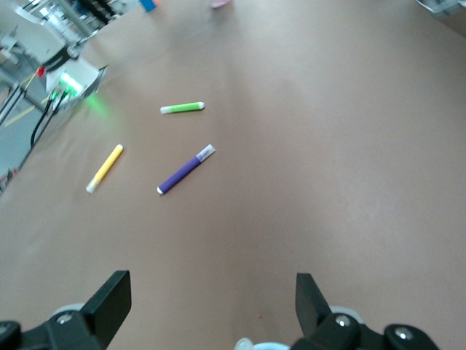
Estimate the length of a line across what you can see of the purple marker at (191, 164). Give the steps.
True size: about 13.3 cm
Endpoints: (158, 192), (213, 146)
Size in pixels = sqrt((213 - 158)^2 + (192 - 146)^2) = 72 px
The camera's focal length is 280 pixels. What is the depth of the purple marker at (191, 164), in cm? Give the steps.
Distance from the camera = focal length * true size / size in pixels = 280 * 13.3 / 72 = 51.7 cm
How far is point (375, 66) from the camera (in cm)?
46.9
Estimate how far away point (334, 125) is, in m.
0.439
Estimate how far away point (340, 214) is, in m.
0.355
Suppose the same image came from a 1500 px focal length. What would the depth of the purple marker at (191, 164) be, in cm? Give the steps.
Distance from the camera = focal length * true size / size in pixels = 1500 * 13.3 / 72 = 277.1 cm
